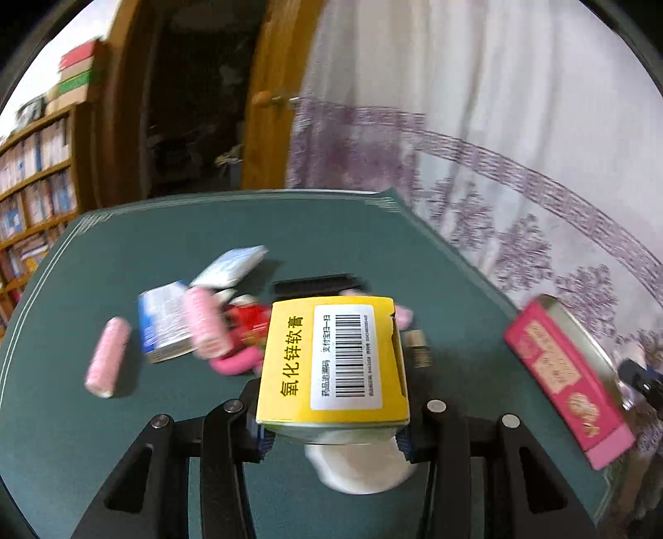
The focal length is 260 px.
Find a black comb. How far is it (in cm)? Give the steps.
Location: (317, 284)
Opposite edges: (273, 291), (364, 282)
Size in pixels = √((364 - 273)² + (291 - 282)²) = 91 px
Physical size ≈ 10.6 cm
Distance from the camera = focal length × physical size / size in pixels = 260 × 10.6 / 91 = 30.3 cm
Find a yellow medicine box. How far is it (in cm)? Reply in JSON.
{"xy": [334, 359], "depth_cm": 7.8}
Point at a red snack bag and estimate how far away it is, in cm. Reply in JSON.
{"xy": [249, 319], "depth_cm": 17.3}
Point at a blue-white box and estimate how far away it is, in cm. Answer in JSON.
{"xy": [164, 326], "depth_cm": 19.1}
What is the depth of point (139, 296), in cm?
22.8
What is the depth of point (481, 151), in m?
0.341
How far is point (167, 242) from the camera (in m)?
0.312
